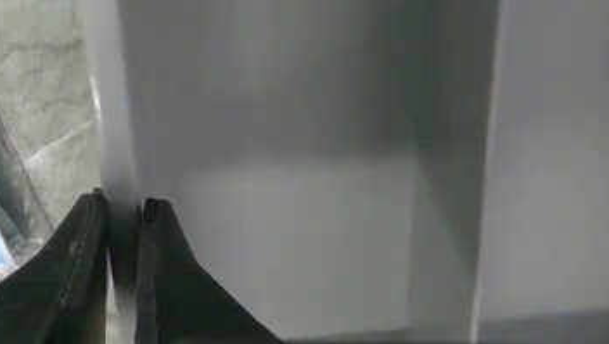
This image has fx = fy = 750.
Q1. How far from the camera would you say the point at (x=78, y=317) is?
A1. Approx. 8.6 cm.

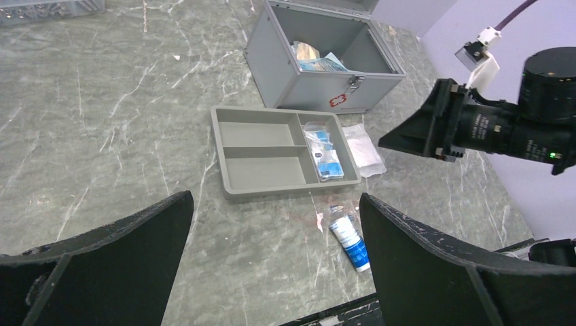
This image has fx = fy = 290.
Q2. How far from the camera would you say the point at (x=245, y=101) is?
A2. Approx. 51.0 cm.

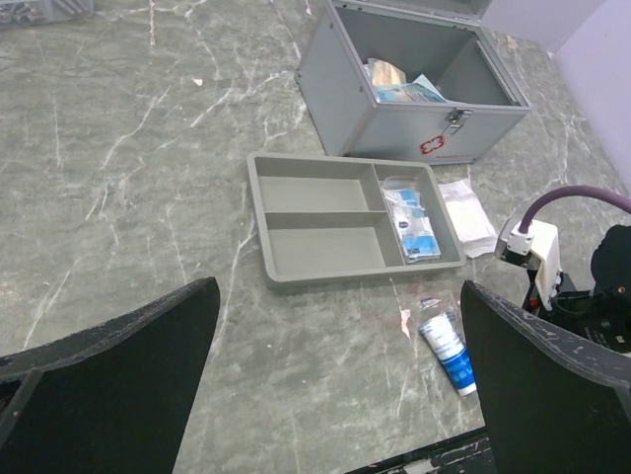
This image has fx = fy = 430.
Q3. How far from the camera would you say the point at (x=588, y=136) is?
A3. Approx. 80.4 cm.

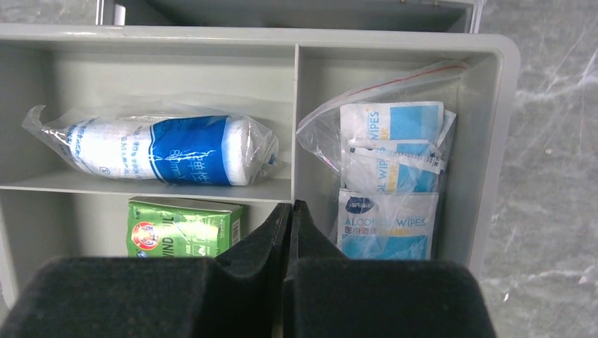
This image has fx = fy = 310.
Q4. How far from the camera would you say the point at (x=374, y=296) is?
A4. Approx. 3.1 cm.

